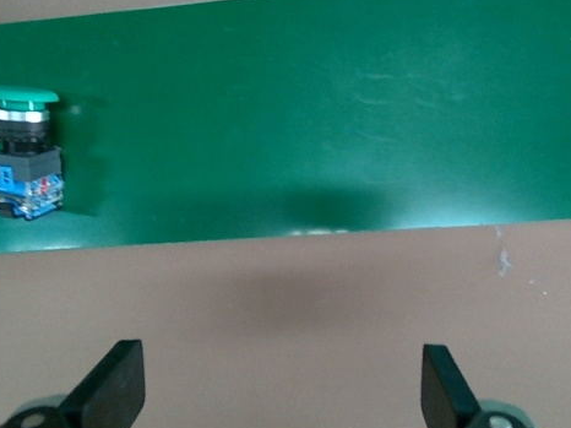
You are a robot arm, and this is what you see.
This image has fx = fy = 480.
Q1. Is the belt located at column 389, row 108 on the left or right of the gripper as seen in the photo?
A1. Right

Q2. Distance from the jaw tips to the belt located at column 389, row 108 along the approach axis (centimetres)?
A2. 13.3cm

